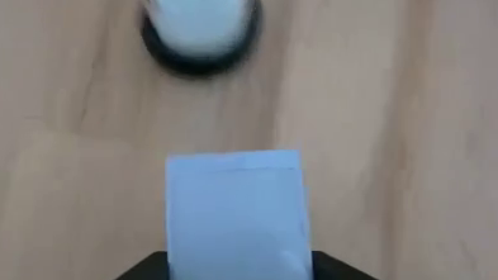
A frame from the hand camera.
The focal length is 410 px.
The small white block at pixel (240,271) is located 0.4 inches from the end effector's fingertips.
